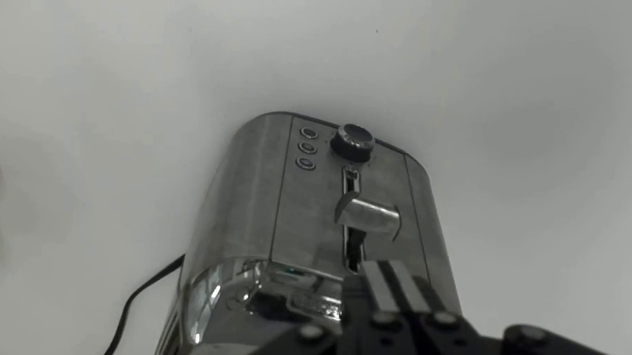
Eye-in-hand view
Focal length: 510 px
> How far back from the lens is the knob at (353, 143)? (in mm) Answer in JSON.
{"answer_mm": 311}
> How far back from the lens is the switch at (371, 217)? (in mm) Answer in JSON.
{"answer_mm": 253}
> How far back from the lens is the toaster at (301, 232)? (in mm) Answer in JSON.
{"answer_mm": 247}
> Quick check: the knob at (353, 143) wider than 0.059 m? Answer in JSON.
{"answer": false}
